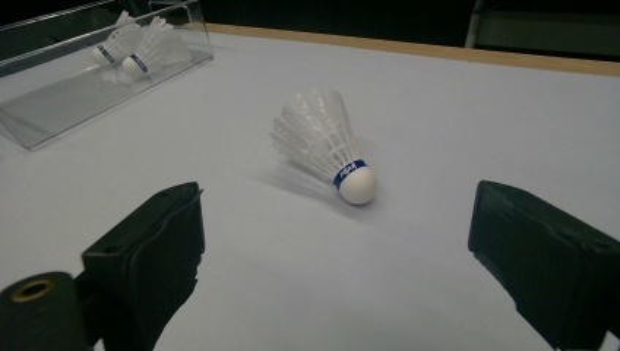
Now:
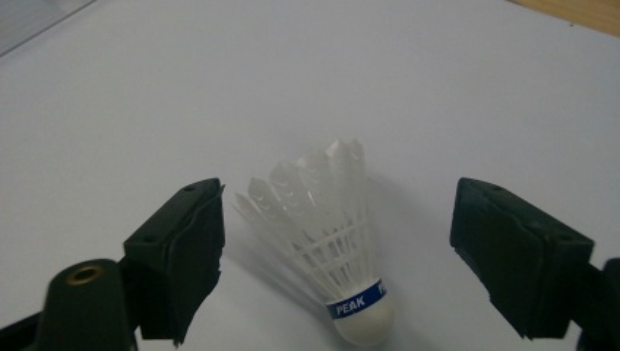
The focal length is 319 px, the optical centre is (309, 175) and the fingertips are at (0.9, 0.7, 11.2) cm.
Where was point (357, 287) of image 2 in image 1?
[349, 161]
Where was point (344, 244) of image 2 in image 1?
[337, 139]
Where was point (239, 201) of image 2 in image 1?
[272, 137]
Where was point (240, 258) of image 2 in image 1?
[268, 181]
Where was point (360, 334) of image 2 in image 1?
[354, 191]
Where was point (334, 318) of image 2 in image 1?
[337, 185]
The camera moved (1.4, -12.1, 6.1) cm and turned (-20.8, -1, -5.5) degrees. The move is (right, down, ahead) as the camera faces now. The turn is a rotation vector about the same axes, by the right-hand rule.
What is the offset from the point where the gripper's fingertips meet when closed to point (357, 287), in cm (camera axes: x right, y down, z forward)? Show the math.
Match in image 1: (349, 161)
Lens distortion: small
With the camera's turn undone = (349, 161) rotated by (20.8, 1, 5.5) degrees = (366, 42)
Shift in y = 42 - 287 = -245 px
Pixels from centre = 42 - 175 = -133 px
Depth = (focal length * move down - pixels from centre * move ahead) / shift = (319 * (-12.1) - (-133) * 6.1) / (-245) = (-3859.9 - (-811.3)) / (-245) = -3048.6 / (-245) = 12.4 cm
Right of the camera = (x - centre x) * depth / focal length = (357 - 309) * 12.4 / 319 = 1.9 cm
Down from the camera = (y - centre y) * depth / focal length = (287 - 175) * 12.4 / 319 = 4.4 cm
Offset = (right, down, depth) - fingertips = (1.9, 4.4, 12.4) - (0.9, 0.7, 11.2) = (1.0, 3.7, 1.2) cm
Between the fingers? no
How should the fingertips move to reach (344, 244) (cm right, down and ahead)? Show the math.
Match in image 1: (337, 139)
Lens distortion: small
With the camera's turn undone = (337, 139) rotated by (20.8, 1, 5.5) degrees = (356, 14)
Shift in y = 14 - 244 = -230 px
Pixels from centre = 14 - 175 = -161 px
Depth = (focal length * move down - pixels from centre * move ahead) / shift = (319 * (-12.1) - (-161) * 6.1) / (-230) = (-3859.9 - (-982.1)) / (-230) = -2877.8 / (-230) = 12.5 cm
Right of the camera = (x - centre x) * depth / focal length = (344 - 309) * 12.5 / 319 = 1.4 cm
Down from the camera = (y - centre y) * depth / focal length = (244 - 175) * 12.5 / 319 = 2.7 cm
Offset = (right, down, depth) - fingertips = (1.4, 2.7, 12.5) - (0.9, 0.7, 11.2) = (0.5, 2.0, 1.3) cm
Between the fingers? no
